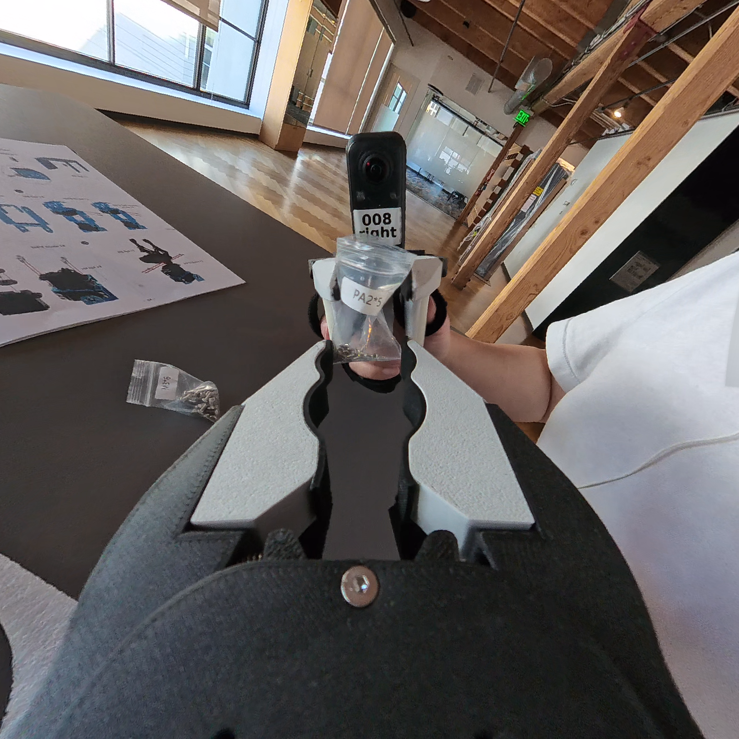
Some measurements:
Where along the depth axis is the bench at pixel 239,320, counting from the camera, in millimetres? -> Roughly 300 millimetres from the viewpoint.
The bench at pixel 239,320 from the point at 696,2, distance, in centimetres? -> 425.9 centimetres
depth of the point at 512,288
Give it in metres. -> About 2.242 metres from the camera.
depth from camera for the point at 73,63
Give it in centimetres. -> I'd say 282.3 centimetres.
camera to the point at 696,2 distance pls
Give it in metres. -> 2.330 metres.
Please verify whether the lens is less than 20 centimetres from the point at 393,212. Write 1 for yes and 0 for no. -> 0
